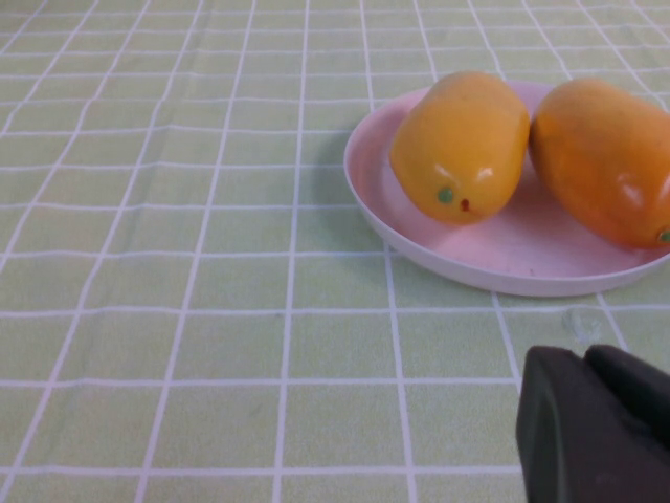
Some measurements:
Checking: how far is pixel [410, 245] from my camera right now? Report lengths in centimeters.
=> 29.8 centimeters
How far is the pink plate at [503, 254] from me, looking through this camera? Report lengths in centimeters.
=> 31.9 centimeters
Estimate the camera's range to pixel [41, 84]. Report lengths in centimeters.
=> 46.9 centimeters
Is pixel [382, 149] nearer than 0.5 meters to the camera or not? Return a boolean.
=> True
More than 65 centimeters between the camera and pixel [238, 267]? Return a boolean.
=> False
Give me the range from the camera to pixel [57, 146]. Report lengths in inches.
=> 15.9 inches
